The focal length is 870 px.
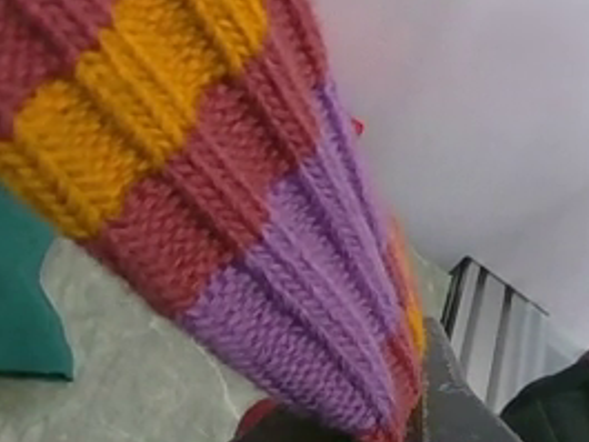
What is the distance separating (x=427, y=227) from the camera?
29.23 inches

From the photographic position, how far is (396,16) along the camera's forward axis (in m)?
0.659

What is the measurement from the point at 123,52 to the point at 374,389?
0.041m

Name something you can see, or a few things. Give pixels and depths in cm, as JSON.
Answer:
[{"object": "sock", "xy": [176, 112], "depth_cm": 6.6}]

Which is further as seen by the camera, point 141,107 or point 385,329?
point 385,329

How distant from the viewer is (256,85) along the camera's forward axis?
2.75 inches

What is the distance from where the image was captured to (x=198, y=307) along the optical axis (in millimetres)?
72

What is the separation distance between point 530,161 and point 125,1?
656 millimetres

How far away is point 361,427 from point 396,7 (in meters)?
0.602

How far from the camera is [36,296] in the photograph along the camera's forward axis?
0.448m

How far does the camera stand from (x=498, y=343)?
2.246 ft

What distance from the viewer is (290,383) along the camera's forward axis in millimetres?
78

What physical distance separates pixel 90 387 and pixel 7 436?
50 millimetres

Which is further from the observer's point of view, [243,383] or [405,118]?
[405,118]

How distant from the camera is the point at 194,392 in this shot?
1.617 feet

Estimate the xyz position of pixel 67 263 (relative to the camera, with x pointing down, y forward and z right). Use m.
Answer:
(0.024, 0.509, -0.123)

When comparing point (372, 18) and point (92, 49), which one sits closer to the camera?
point (92, 49)

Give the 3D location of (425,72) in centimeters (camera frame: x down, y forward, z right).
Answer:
(-11.6, 67.3, 10.3)
